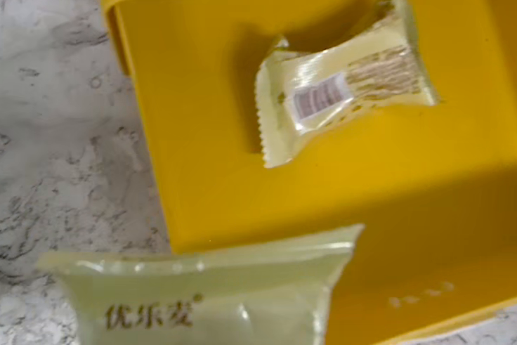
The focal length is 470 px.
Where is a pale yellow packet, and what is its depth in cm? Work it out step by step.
Position in the image: (316, 90)
Edges: (256, 106), (417, 42)
Apparent size = √((417 - 256)² + (106 - 42)²) = 173 px
True size ≈ 6.9 cm
Depth = focal length · true size / apparent size = 470 · 6.9 / 173 = 18.7 cm
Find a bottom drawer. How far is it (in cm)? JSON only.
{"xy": [508, 193], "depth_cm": 22.5}
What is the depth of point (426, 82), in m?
0.192
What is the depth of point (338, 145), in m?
0.222
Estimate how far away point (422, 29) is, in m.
0.231
